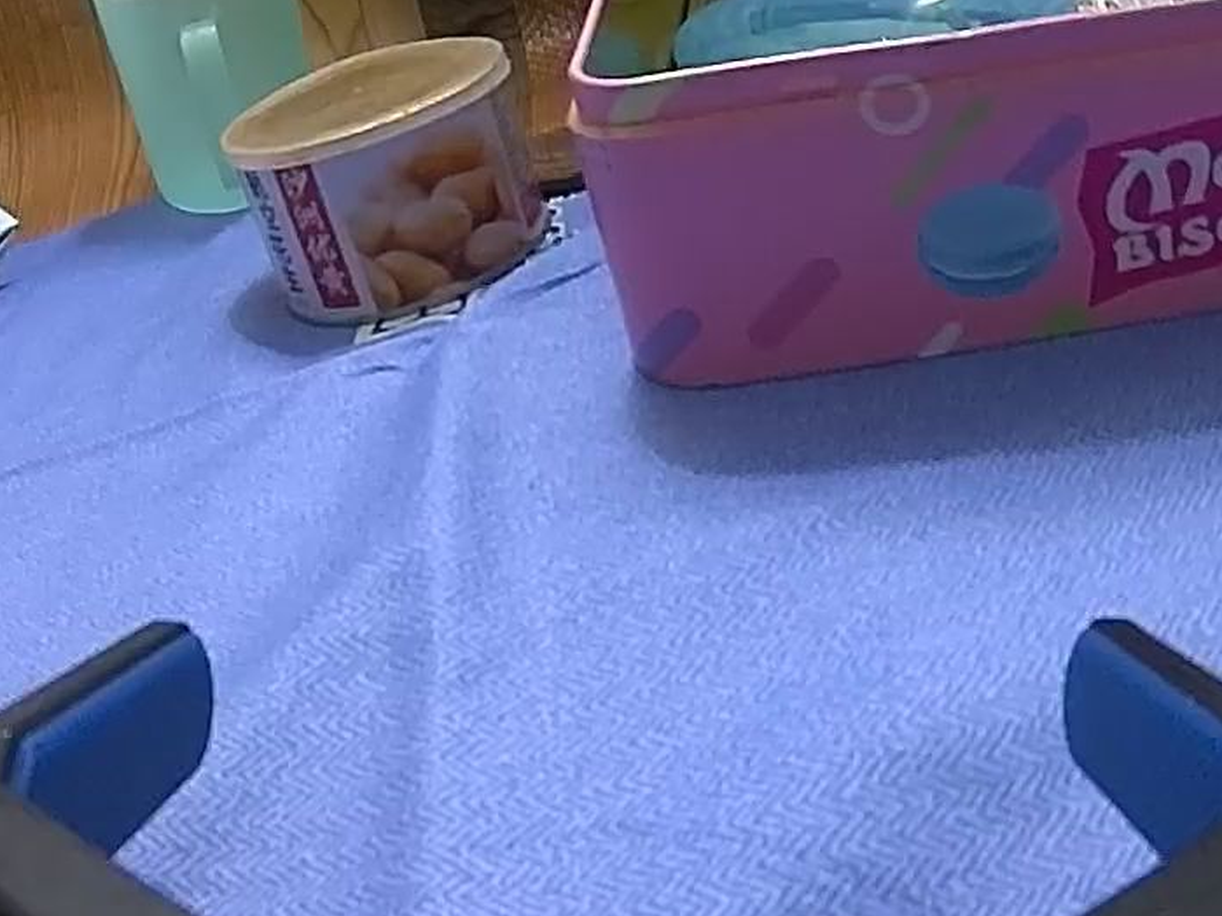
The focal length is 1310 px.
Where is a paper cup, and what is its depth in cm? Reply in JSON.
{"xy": [388, 180], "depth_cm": 34.1}
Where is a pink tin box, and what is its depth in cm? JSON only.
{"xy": [1020, 180], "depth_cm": 24.5}
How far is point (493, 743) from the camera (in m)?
0.201
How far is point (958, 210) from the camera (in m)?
0.250
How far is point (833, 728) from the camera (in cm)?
18.9
